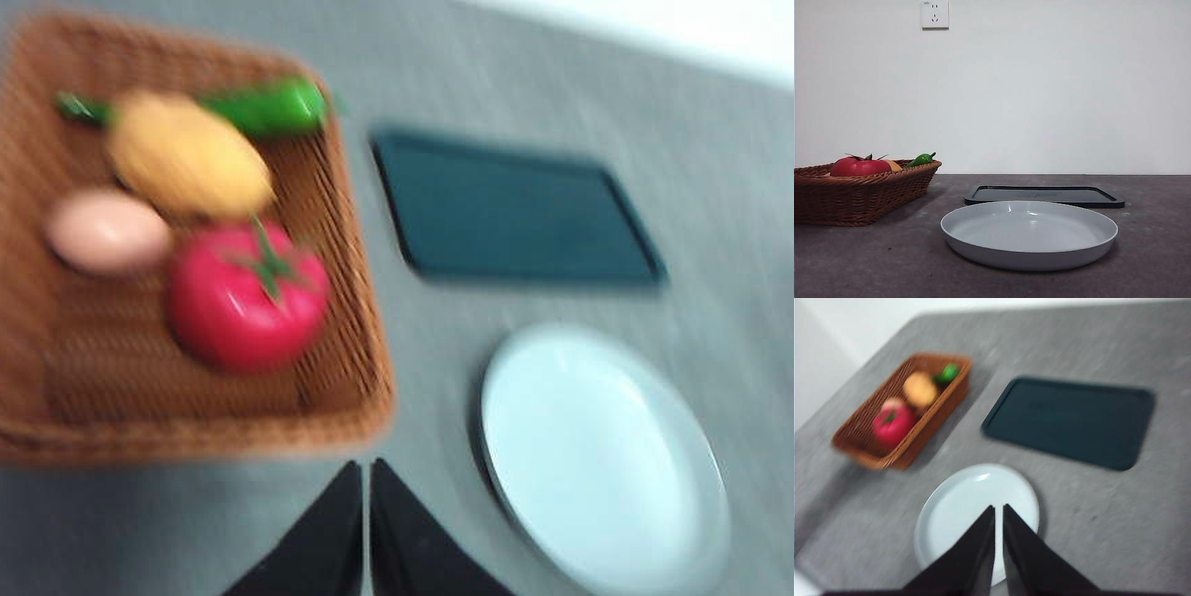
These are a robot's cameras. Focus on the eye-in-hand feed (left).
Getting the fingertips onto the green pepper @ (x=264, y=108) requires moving 7 cm left, 6 cm up and 32 cm forward.
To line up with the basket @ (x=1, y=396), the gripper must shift left.
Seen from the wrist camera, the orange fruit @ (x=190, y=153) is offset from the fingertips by 10 cm left.
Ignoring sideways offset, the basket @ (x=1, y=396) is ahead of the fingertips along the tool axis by 13 cm.
